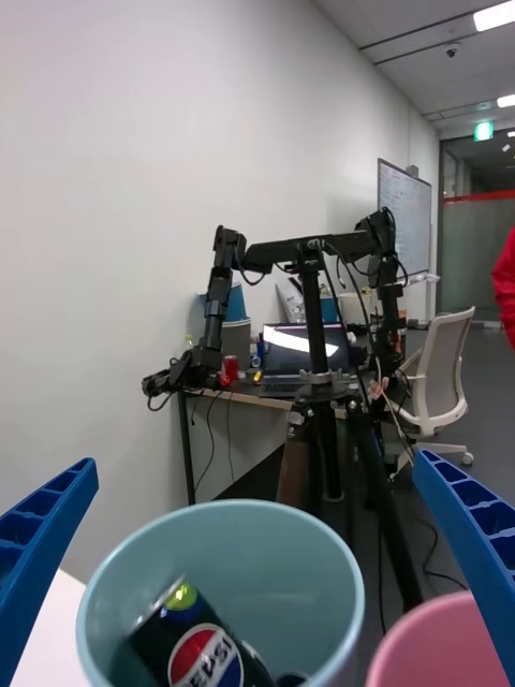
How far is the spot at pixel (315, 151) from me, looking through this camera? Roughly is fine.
2.8 m
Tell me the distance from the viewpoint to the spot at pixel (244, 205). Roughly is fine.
2.1 m
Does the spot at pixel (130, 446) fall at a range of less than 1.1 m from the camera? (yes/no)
No
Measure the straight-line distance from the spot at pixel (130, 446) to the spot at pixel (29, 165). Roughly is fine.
1.0 m
